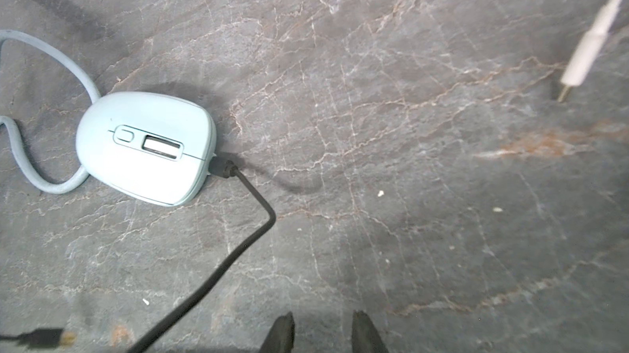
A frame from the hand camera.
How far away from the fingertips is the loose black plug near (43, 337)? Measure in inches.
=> 8.6 inches
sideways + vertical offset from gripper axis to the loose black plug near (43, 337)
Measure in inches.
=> 7.6 inches left / 3.4 inches down
